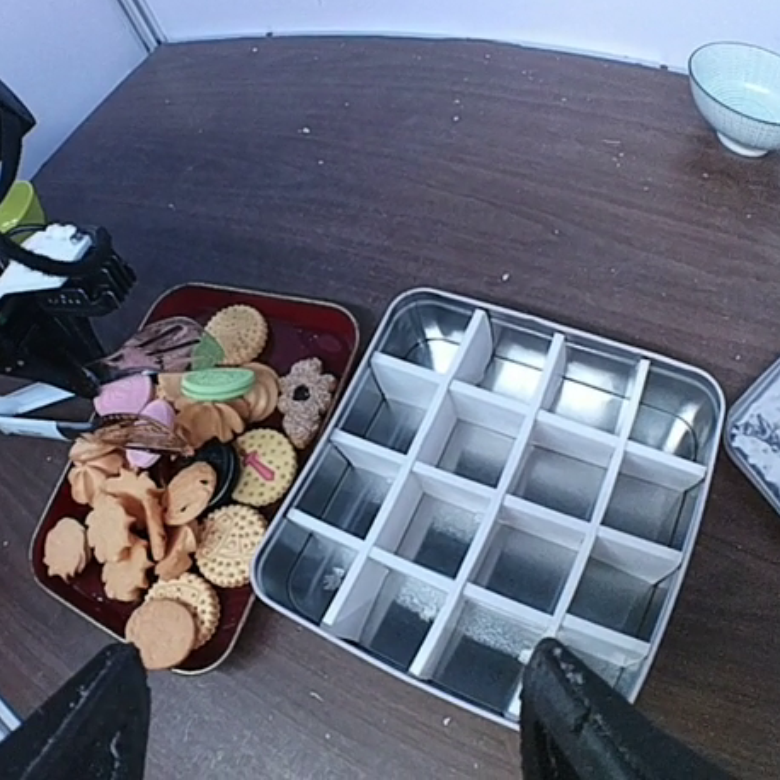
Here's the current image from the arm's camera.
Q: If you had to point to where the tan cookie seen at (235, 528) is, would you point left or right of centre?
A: left
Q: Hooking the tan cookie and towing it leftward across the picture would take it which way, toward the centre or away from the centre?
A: away from the centre
